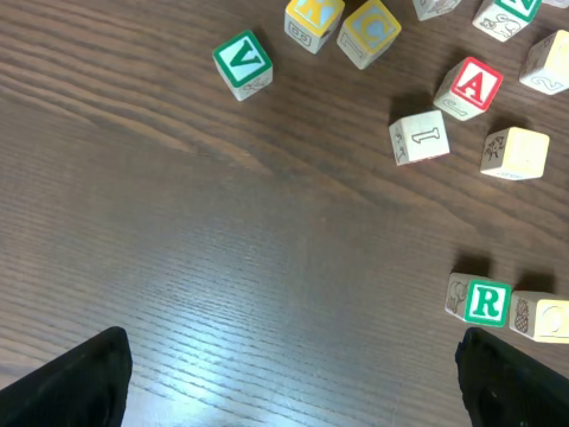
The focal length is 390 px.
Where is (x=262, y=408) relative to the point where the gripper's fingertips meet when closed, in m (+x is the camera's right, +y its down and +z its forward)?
(-0.017, 0.112, 0.192)

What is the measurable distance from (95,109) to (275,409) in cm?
25.9

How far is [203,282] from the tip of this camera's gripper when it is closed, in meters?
0.200

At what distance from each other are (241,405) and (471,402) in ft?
0.776

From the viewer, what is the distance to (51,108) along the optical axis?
28.1 centimetres

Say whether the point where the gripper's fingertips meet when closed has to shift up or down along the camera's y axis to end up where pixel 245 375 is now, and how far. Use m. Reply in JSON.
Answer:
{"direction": "down", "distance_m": 0.087}

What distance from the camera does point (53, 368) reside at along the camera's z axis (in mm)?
73

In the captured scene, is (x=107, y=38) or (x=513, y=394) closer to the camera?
(x=513, y=394)

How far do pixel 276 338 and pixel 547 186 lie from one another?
238mm

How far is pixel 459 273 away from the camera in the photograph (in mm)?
286

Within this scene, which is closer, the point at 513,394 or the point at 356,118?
the point at 513,394

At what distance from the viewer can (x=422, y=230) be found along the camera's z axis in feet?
0.950

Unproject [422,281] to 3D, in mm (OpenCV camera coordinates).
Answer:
(105, 52, 290)

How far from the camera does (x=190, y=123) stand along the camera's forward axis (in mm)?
284

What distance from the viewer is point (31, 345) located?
11.08 inches

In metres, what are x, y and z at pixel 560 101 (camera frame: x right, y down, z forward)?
(0.214, -0.087, 0.292)

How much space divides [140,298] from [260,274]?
89mm

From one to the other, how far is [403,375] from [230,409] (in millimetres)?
133

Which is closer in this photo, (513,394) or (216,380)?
(513,394)

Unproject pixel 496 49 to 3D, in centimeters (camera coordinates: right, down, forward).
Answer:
(16.2, -12.6, 29.0)

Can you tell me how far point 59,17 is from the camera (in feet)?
0.921

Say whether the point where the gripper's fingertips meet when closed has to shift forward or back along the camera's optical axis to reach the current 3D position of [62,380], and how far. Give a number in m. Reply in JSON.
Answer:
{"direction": "back", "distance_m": 0.023}

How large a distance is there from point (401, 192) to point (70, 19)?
0.275 m

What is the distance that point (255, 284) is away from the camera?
286 mm

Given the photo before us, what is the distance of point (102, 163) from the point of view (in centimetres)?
28.2
